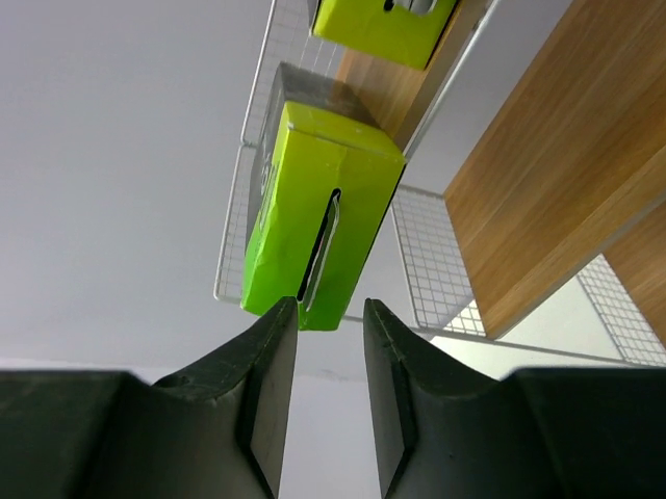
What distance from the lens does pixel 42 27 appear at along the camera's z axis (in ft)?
1.254

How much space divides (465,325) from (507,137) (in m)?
0.180

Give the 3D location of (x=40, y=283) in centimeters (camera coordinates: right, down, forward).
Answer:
(-47.2, 5.7, 65.7)

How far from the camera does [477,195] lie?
412 millimetres

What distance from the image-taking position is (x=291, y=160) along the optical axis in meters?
0.171

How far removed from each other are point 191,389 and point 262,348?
0.028m

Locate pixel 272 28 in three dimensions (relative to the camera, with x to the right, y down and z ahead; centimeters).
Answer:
(-5.0, -18.8, 34.9)

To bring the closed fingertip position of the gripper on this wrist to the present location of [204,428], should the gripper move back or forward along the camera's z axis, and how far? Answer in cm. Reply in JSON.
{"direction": "back", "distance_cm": 10.1}

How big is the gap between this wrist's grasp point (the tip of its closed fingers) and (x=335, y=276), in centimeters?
5.3

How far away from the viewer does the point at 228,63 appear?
418 millimetres

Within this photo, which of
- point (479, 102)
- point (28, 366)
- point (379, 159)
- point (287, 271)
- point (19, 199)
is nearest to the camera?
point (379, 159)

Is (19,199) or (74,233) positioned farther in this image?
(74,233)

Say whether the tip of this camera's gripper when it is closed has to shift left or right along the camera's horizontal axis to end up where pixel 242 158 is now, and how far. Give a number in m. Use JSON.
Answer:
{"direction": "left", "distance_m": 0.087}

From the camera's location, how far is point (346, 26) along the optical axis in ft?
0.549

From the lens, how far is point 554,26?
34.4 cm

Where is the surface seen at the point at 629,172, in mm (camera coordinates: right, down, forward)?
(189, -48, 257)

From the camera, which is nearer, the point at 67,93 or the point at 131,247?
the point at 67,93

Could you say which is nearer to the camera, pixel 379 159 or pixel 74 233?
pixel 379 159

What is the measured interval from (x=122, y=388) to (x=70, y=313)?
83.0 cm

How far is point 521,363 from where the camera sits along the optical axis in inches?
24.95

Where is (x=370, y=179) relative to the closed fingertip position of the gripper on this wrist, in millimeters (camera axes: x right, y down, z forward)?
(20, -49, 30)

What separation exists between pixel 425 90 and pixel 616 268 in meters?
0.453

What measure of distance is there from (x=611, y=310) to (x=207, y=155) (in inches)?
21.21

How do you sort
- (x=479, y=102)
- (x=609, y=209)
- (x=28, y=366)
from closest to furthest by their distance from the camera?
(x=609, y=209), (x=479, y=102), (x=28, y=366)

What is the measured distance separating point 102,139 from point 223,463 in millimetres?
511

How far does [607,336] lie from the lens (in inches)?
20.07

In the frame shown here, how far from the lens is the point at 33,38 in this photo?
0.389 metres
